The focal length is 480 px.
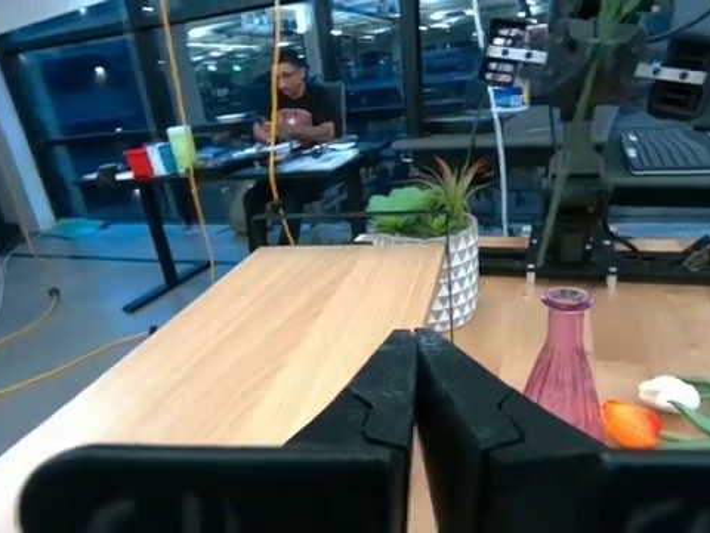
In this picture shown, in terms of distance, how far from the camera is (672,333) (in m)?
0.534

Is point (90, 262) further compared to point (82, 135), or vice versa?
point (82, 135)

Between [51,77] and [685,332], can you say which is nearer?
[685,332]

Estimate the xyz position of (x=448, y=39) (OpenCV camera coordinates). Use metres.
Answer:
(0.572, -1.378, 2.896)

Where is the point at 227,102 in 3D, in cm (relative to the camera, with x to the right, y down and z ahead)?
(-99.0, -126.8, 373.7)

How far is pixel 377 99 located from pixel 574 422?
10.821 feet

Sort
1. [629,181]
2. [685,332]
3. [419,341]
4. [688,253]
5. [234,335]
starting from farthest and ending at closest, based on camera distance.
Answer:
[629,181] > [688,253] > [685,332] > [234,335] > [419,341]

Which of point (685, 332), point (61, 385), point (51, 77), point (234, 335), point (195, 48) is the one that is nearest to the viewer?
point (234, 335)

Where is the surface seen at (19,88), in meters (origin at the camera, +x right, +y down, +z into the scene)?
(-2.967, -1.579, 4.269)

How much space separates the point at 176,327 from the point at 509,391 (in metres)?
0.323

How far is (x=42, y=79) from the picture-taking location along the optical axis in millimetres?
4176

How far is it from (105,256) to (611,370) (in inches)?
166.60

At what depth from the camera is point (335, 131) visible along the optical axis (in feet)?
9.833

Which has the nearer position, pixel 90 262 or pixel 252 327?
pixel 252 327

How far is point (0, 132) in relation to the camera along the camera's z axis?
418.1 centimetres

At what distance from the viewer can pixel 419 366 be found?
3.39 inches

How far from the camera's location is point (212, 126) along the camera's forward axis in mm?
3714

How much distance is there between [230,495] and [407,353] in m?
0.058

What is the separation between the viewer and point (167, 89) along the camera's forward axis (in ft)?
12.700

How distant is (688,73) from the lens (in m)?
0.379

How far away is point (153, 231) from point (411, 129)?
8.234 feet

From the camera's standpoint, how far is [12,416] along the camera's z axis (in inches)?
82.73

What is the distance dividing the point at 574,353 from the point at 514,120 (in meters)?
1.000
